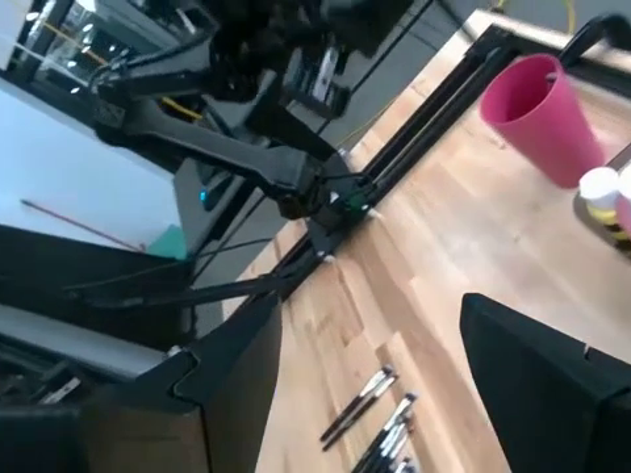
1. Does the camera see pixel x=8, y=130 at a greater distance than pixel x=540, y=164? Yes or no?
Yes.
2. please estimate depth for pixel x=438, y=363
Answer in centimetres. Answer in a sentence.
Pixel x=438, y=363 sits 46.8 centimetres from the camera.
3. Guess how far pixel x=561, y=432 is from the lens. Answer in centimetres. Answer in a sentence.
The estimated depth of pixel x=561, y=432 from the camera is 6.4 centimetres.
4. Depth reading at pixel x=408, y=193 in centimetres? Answer in a sentence.
In this image, the depth of pixel x=408, y=193 is roughly 64.5 centimetres.
5. How far is pixel x=79, y=266 from where the picture was taken in centimetres? Answer in a sentence.
Along the camera's viewing axis, pixel x=79, y=266 is 308.1 centimetres out.
6. What depth does the camera see pixel x=29, y=34 at in centimetres? Answer in a sentence.
The range from the camera to pixel x=29, y=34 is 316.0 centimetres.
